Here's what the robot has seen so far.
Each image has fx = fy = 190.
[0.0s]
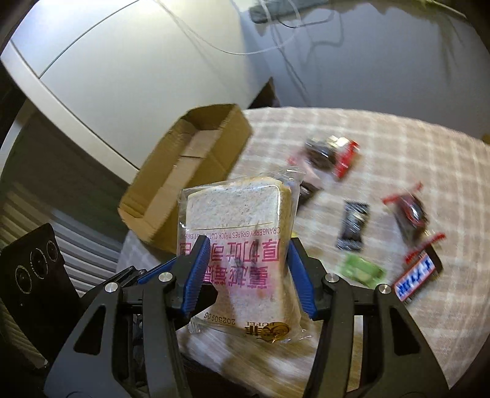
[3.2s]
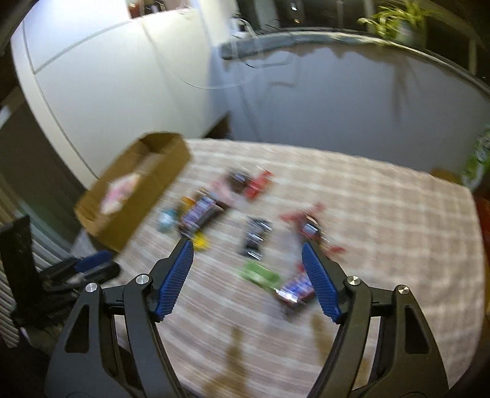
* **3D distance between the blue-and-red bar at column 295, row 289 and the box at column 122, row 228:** 27.2 cm
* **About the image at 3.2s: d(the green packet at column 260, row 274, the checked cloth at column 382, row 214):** 18.8 cm
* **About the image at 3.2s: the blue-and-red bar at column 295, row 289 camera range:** 17.0 cm
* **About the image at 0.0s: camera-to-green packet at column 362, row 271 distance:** 15.1 cm
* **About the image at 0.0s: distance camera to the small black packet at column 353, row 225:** 17.4 cm
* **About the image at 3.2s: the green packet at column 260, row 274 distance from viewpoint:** 20.8 cm
